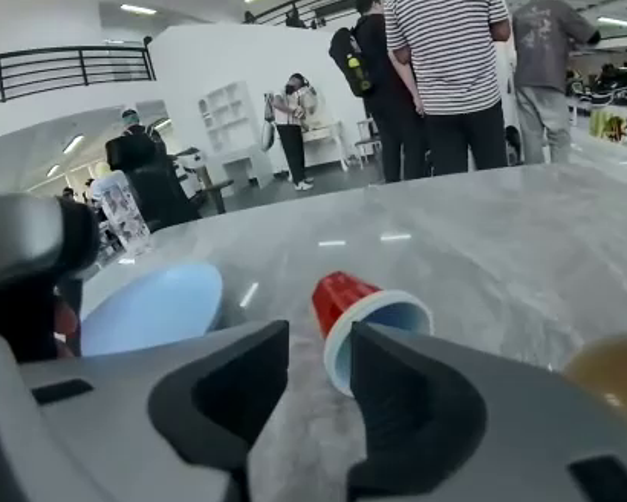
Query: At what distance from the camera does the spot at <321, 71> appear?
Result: 2.93 m
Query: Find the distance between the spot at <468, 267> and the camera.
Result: 0.22 m
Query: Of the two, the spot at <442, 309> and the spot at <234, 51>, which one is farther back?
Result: The spot at <234, 51>
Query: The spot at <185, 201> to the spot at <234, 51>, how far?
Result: 3.48 m
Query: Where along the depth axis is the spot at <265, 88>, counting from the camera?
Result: 3.25 m
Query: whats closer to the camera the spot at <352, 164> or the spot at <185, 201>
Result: The spot at <185, 201>
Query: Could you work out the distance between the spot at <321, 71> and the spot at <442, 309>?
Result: 3.96 m
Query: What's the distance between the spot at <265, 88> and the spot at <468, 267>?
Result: 4.22 m
